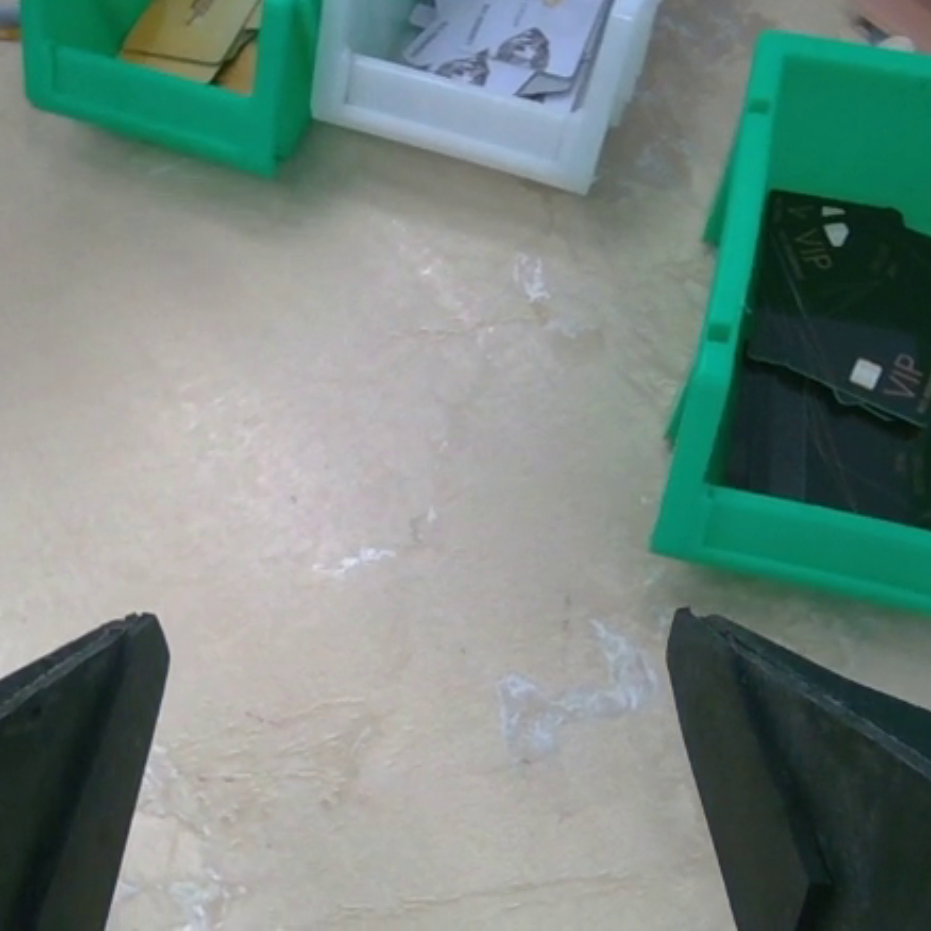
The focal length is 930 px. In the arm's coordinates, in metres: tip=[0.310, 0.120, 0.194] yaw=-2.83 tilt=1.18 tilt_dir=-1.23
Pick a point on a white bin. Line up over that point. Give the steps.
White bin: pixel (528, 139)
Spot straight below the gripper: (457, 699)
Offset right in the image ≈ 0.032 m
Offset up in the image ≈ 0.209 m
Image right, in the arm's axes = (cos(yaw), sin(yaw)) = (cos(-2.83), sin(-2.83)) = (-0.952, -0.307)
Image up, in the arm's axes = (-sin(yaw), cos(yaw)) = (0.307, -0.952)
Move = offset right × image right + offset up × image up = 0.032 × (-0.952, -0.307) + 0.209 × (0.307, -0.952) = (0.034, -0.209) m
New position = tip + move = (0.310, 0.120) + (0.034, -0.209) = (0.344, -0.089) m
Distance to move = √(0.034² + (-0.209)²) = 0.212 m
Lined up before moving (within 0.02 m)? 0.212 ≥ 0.02, so no
